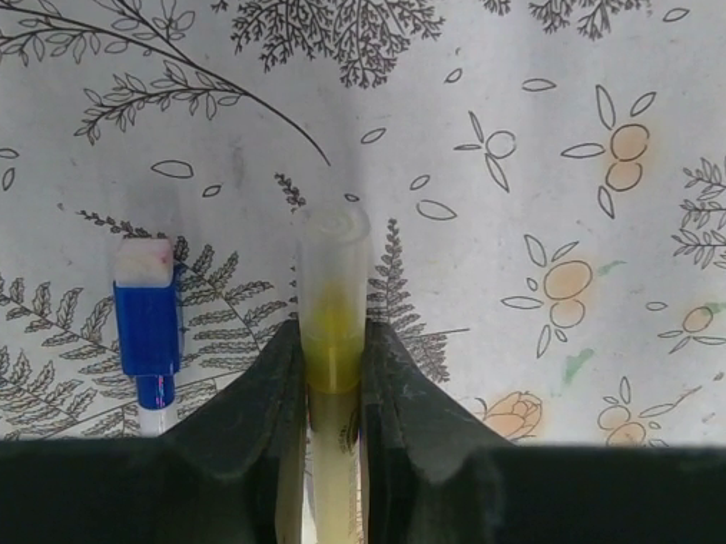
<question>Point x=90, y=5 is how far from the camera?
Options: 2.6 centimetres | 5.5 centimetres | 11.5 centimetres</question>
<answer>11.5 centimetres</answer>
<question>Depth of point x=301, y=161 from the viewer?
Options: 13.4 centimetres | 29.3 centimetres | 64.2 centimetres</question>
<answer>13.4 centimetres</answer>
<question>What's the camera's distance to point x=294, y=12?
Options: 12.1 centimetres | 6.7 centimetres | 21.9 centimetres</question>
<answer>12.1 centimetres</answer>
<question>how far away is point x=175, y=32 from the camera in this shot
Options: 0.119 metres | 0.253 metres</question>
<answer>0.119 metres</answer>
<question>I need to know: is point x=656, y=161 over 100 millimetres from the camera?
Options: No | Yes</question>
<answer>Yes</answer>
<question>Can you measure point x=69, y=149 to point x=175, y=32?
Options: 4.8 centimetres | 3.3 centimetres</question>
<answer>3.3 centimetres</answer>
